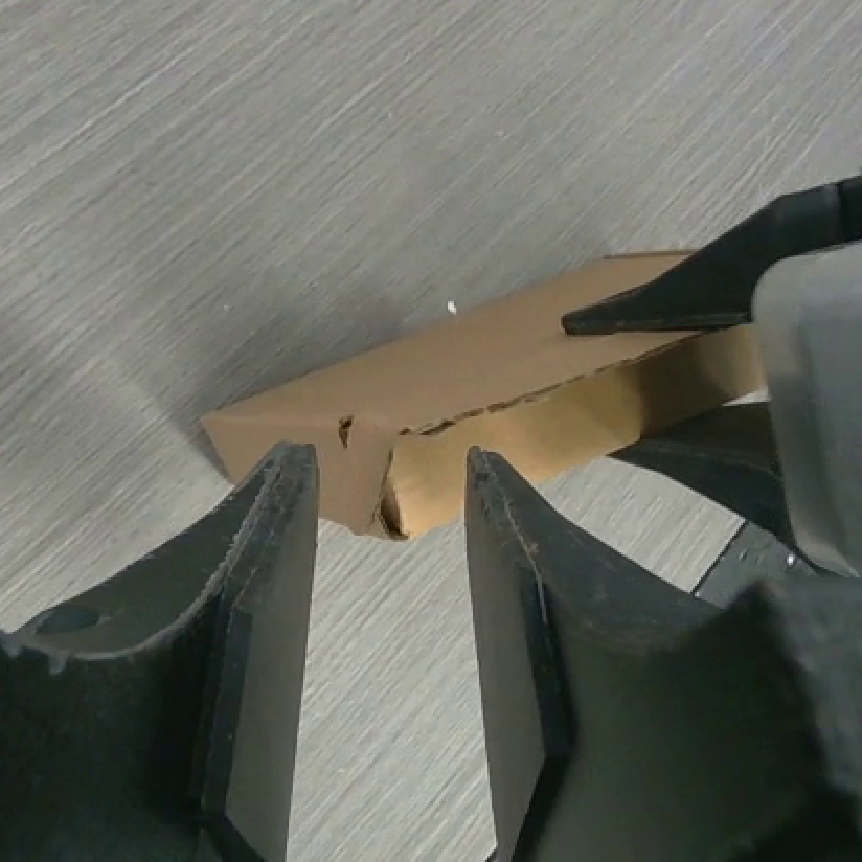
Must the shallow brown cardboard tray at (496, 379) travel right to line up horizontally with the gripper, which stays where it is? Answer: no
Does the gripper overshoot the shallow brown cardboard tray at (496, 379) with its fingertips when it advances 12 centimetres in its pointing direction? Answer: yes
